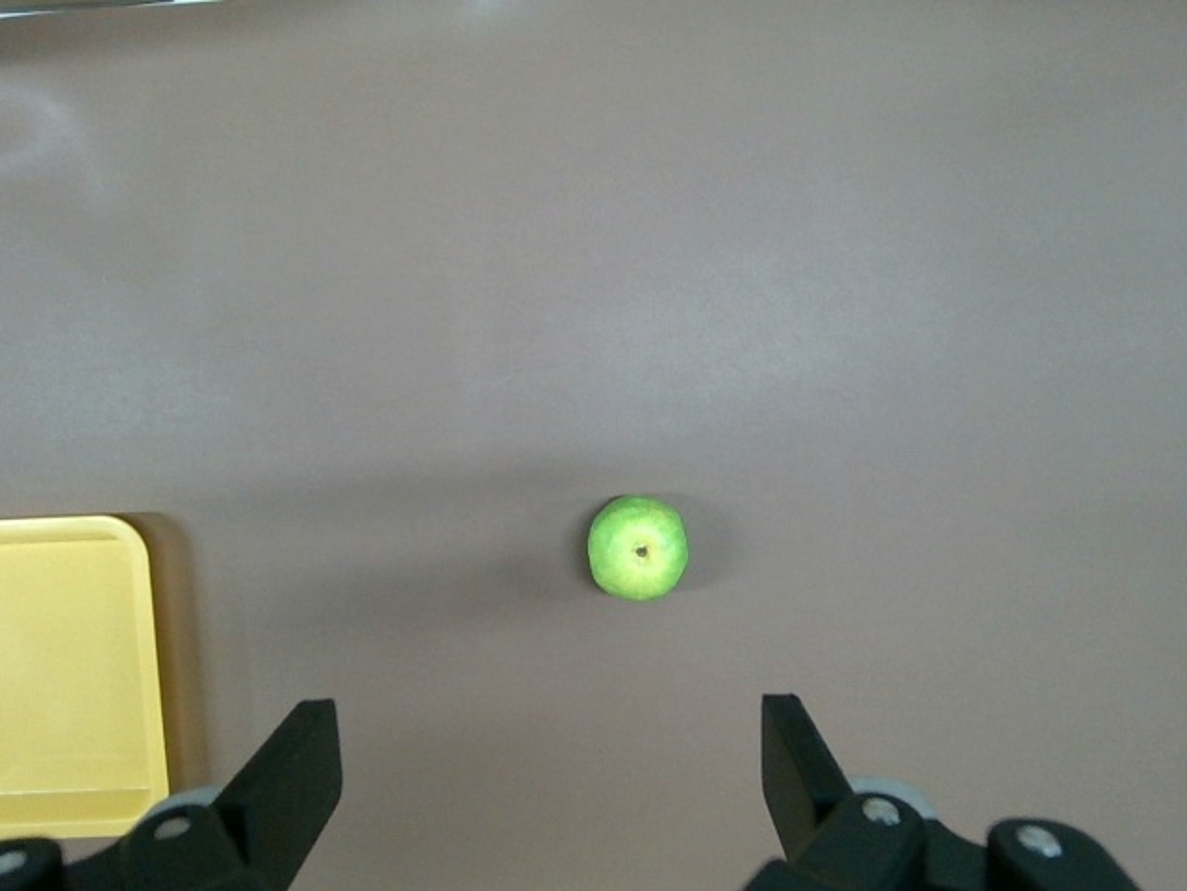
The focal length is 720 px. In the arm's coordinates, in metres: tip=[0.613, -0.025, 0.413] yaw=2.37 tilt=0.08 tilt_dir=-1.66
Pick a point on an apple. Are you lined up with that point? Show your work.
Apple: pixel (638, 550)
Where the gripper would land: (606, 494)
Gap right in the image ≈ 0.026 m
Gap up in the image ≈ -0.032 m
Image right, in the arm's axes = (cos(yaw), sin(yaw)) = (cos(2.37), sin(2.37)) = (-0.717, 0.697)
Image up, in the arm's axes = (-sin(yaw), cos(yaw)) = (-0.697, -0.717)
Move = gap right × image right + gap up × image up = 0.026 × (-0.717, 0.697) + (-0.032) × (-0.697, -0.717) = (0.004, 0.041) m
New position = tip + move = (0.613, -0.025) + (0.004, 0.041) = (0.617, 0.016) m
Length of the move = √(0.004² + 0.041²) = 0.041 m
Lined up (within 0.02 m)? 0.041 ≥ 0.02, so no
